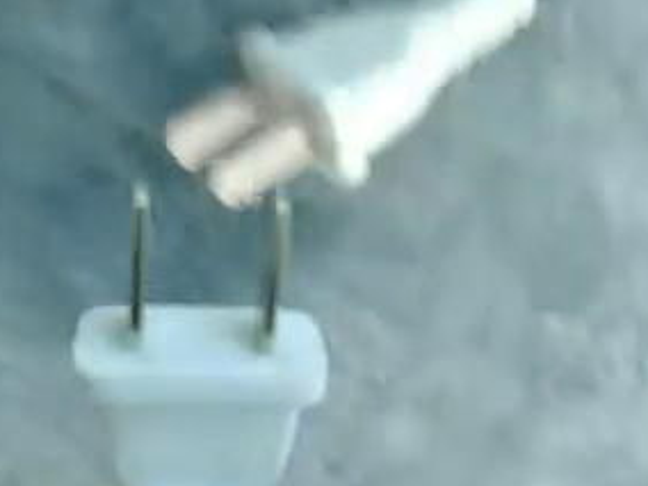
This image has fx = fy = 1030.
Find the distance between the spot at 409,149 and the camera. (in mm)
Somewhere near 152 mm.
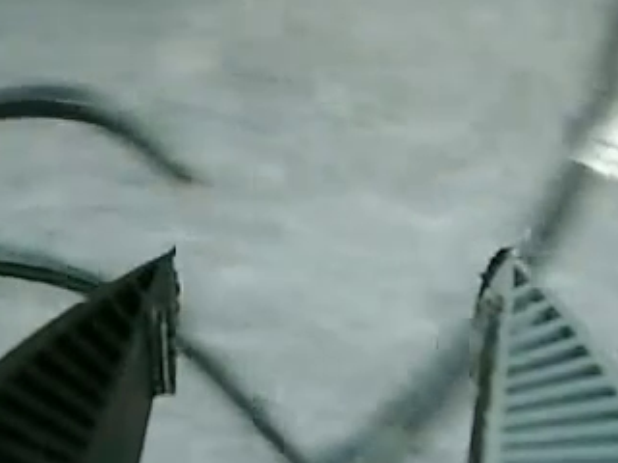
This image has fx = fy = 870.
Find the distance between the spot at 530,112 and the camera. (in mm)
Somewhere near 179 mm.
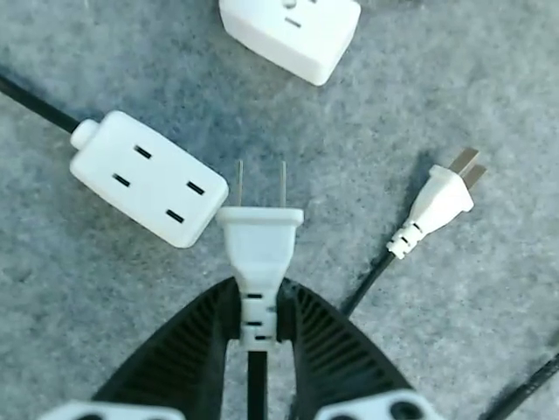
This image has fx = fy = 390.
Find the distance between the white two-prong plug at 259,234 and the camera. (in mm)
Somewhere near 112 mm.
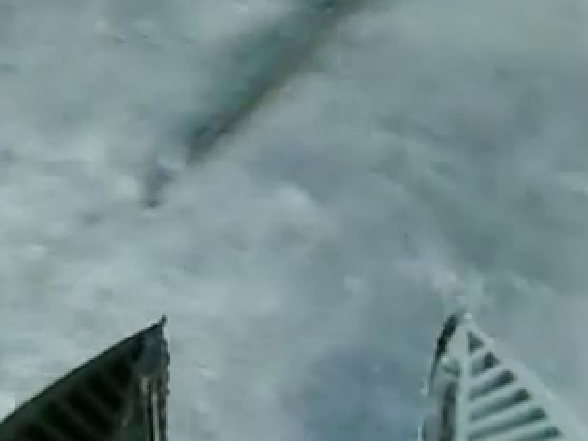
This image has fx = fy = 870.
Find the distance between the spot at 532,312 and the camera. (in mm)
Somewhere near 203 mm.
